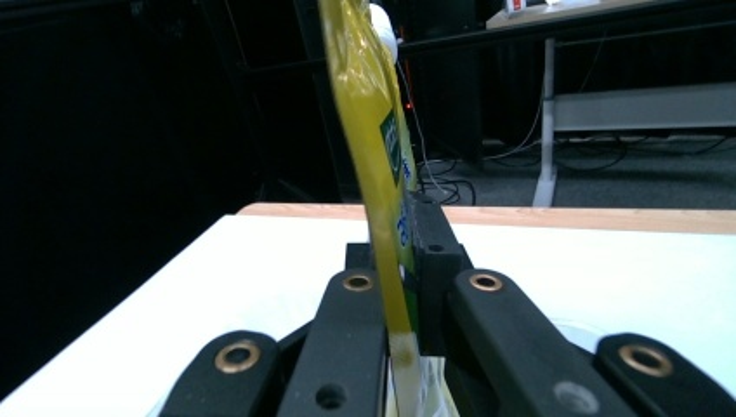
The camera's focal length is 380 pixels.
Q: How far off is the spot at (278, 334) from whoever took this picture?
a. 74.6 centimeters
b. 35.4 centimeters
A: b
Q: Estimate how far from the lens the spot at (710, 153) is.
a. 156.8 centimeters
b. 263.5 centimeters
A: a
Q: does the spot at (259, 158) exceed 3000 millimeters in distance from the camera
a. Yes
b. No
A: b
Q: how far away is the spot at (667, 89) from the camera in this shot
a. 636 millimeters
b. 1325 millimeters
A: b
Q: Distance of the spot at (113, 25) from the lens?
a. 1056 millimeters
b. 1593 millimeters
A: a
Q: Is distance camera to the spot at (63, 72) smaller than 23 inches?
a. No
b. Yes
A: a
